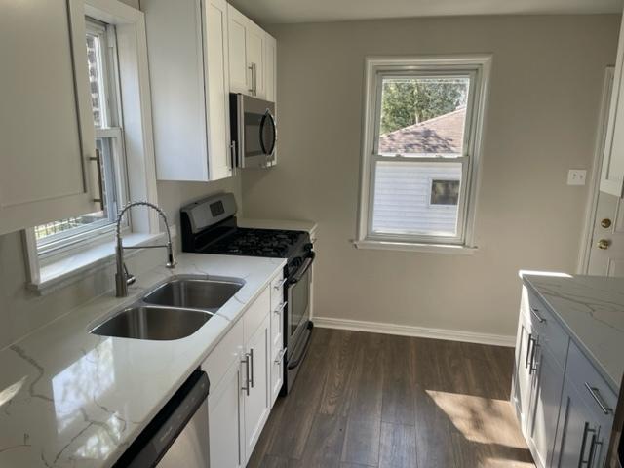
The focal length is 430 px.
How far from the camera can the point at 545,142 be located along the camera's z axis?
296cm

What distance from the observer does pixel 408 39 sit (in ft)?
9.77

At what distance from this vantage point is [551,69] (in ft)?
9.34

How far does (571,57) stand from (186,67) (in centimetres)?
245

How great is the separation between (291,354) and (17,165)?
194 centimetres

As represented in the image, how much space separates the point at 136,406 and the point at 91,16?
1623mm

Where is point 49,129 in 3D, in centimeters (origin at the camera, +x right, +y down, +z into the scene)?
(-70, -28, 115)

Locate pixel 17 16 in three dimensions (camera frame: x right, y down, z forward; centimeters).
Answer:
(-71, -52, 103)

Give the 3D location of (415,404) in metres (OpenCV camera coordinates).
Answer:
(0.62, 1.02, 2.58)

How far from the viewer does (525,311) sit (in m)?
2.25

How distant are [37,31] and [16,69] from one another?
0.13m

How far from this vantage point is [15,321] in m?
1.40

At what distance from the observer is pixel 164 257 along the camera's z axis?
2283 mm

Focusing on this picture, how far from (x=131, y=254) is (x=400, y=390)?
71.1 inches

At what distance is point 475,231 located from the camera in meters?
3.16

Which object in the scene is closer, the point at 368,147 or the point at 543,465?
the point at 543,465

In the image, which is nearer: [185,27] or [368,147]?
[185,27]

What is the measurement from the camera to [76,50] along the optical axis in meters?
1.22

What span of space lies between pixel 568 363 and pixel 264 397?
1389 millimetres

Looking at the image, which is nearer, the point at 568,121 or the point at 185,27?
the point at 185,27

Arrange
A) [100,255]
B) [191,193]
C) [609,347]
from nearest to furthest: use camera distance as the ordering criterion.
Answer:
[609,347] < [100,255] < [191,193]

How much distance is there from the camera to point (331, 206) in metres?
3.34

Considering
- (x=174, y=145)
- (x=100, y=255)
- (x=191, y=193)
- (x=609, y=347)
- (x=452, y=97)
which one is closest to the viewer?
(x=609, y=347)
